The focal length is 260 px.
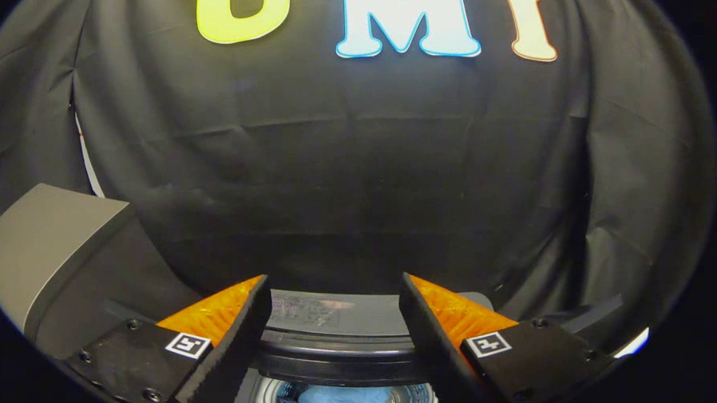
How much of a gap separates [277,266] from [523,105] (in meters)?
0.967

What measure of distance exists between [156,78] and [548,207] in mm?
1335

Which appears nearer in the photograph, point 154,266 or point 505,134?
point 154,266

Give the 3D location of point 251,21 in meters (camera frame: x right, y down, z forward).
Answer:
(-0.269, -0.524, 0.470)

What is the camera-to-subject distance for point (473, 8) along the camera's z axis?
416 mm

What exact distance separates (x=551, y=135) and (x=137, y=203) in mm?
1328

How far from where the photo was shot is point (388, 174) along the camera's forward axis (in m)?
0.683

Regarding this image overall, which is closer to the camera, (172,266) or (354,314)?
(354,314)

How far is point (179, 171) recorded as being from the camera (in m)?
0.651

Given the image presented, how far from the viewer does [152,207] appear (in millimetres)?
667

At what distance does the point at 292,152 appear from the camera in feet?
2.176

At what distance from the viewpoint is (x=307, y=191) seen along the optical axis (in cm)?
72.3

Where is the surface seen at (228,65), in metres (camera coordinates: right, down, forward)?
(-0.334, -0.400, 0.530)

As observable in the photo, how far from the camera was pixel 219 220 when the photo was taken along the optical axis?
2.473 feet

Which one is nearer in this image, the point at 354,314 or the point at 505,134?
the point at 354,314

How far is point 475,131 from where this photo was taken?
0.602 m

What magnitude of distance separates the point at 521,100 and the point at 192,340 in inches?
30.58
